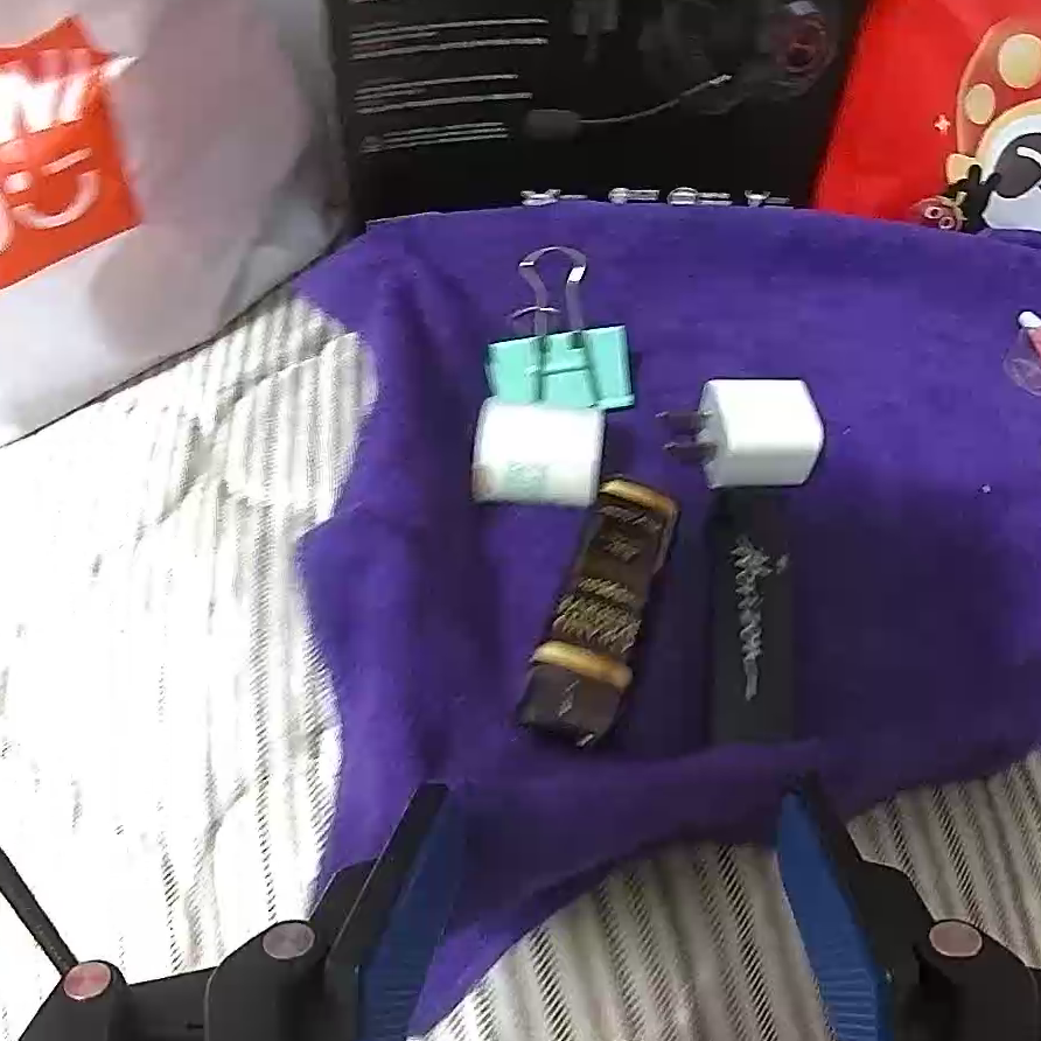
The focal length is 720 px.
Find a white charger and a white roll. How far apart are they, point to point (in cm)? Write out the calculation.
White charger: pixel (760, 433), depth ≈ 19.4 cm
White roll: pixel (536, 453), depth ≈ 18.1 cm
Difference in the image plane ≈ 6.2 cm
Depth difference = 19.4 - 18.1 = 1.3 cm
Straight-line distance = √(difference in the image plane² + depth difference²) = √(6.2² + 1.3²) = 6.3 cm
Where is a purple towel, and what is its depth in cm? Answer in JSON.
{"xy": [900, 556], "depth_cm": 20.8}
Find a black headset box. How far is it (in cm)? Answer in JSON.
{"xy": [609, 7], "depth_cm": 18.8}
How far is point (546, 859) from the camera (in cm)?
13.1
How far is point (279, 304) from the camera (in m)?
0.25
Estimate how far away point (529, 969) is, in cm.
15.0
